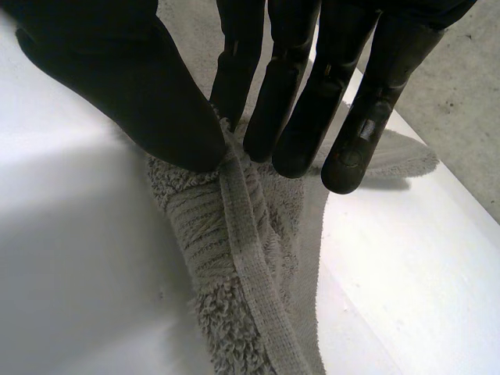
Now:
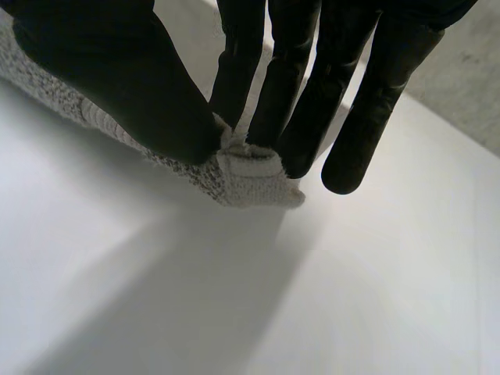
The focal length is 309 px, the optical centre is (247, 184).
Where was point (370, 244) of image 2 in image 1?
out of view
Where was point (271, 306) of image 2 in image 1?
out of view
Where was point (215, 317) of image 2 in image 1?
out of view
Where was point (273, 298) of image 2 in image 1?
out of view
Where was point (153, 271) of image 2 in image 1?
out of view
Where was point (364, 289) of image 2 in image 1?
out of view
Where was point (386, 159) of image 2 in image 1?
[481, 289]
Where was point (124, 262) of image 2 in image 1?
out of view
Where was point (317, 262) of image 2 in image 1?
out of view
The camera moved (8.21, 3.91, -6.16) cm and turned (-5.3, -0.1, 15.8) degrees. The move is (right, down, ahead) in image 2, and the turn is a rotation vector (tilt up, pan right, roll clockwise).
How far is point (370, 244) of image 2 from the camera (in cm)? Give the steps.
In image 1: out of view, so can't triangulate
Depth ≈ 26.0 cm
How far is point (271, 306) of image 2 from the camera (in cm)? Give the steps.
In image 1: out of view, so can't triangulate
Depth ≈ 19.4 cm
